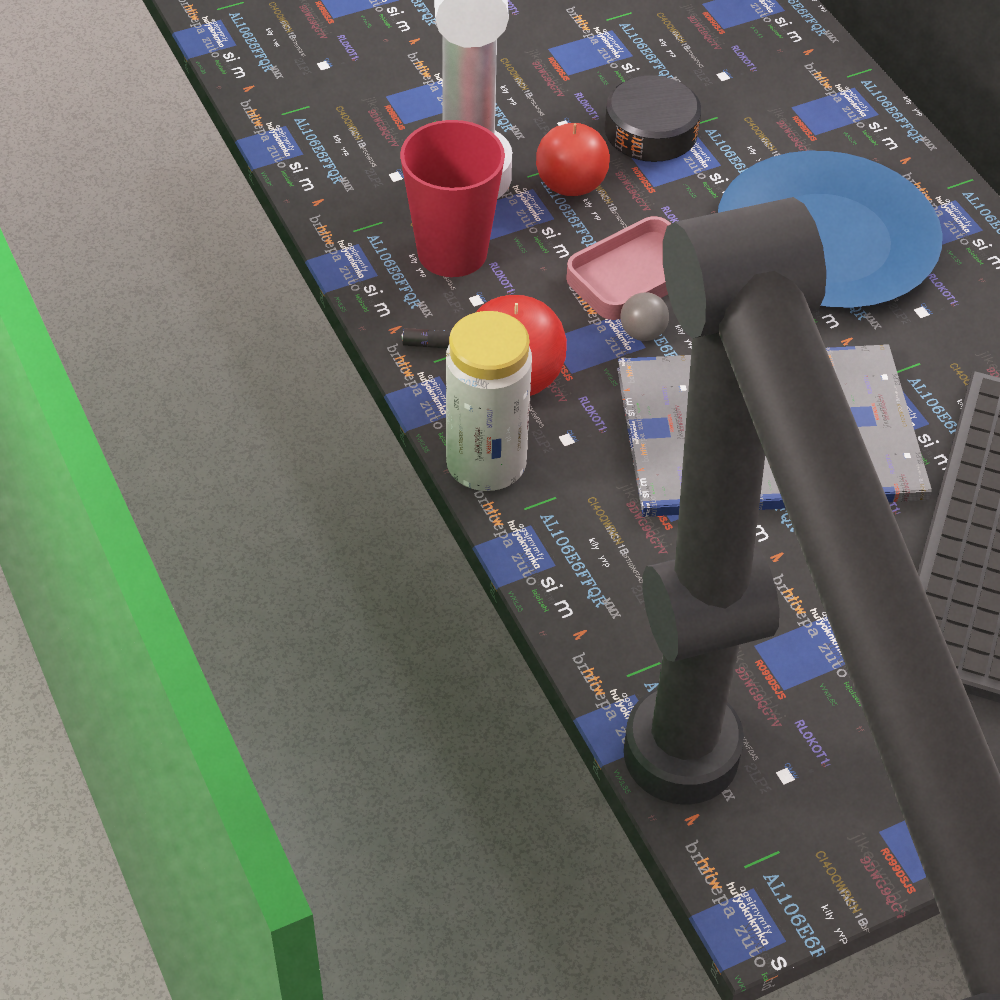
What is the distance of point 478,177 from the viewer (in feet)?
5.242

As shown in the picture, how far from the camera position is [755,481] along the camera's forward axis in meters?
1.082

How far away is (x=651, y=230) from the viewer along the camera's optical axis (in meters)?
1.646

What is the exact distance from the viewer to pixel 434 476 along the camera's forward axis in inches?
58.18

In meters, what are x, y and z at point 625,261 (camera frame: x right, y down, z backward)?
(0.107, -0.204, -1.624)

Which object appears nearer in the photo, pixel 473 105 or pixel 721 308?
pixel 721 308

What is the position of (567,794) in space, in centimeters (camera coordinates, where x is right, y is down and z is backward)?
(7.7, 33.5, -216.8)

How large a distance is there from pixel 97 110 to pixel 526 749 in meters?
1.277

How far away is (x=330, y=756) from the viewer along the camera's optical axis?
7.192 feet

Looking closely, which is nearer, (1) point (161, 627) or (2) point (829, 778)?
(1) point (161, 627)

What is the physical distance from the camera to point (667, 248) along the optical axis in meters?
0.999

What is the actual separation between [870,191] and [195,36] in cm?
64.9

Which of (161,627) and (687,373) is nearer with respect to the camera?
(161,627)

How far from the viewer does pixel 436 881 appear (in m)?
2.097

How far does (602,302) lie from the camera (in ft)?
5.167

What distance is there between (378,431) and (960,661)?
4.099 ft

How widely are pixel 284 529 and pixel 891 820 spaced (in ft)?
4.042
